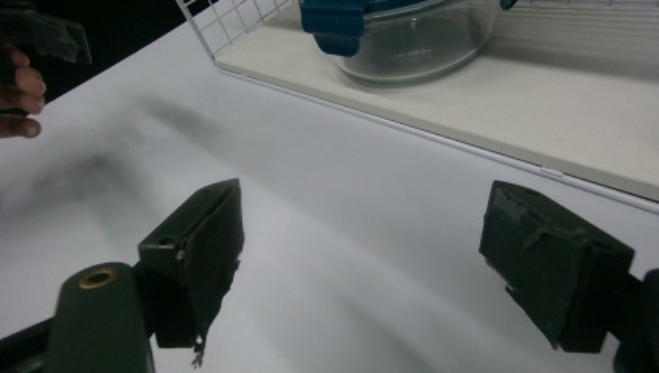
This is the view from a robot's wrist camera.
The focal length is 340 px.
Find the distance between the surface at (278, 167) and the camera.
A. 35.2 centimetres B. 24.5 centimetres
B
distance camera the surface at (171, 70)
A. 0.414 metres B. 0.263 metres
A
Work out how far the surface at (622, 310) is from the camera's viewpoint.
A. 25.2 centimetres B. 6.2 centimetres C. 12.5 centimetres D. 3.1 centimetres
B
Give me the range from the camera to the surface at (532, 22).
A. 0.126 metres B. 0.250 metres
B
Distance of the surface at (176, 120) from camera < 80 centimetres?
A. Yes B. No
A
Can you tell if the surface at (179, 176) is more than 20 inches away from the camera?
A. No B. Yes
A
